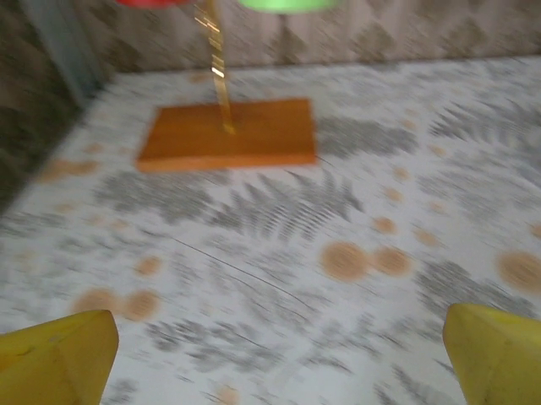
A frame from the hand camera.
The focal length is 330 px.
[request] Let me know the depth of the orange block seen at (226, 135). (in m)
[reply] 0.40
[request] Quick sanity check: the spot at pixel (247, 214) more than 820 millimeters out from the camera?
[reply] no
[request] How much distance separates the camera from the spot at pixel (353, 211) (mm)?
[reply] 327
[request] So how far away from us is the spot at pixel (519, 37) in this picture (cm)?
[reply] 50
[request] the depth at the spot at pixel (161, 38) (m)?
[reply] 0.55
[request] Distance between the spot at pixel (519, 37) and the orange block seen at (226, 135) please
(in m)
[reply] 0.48
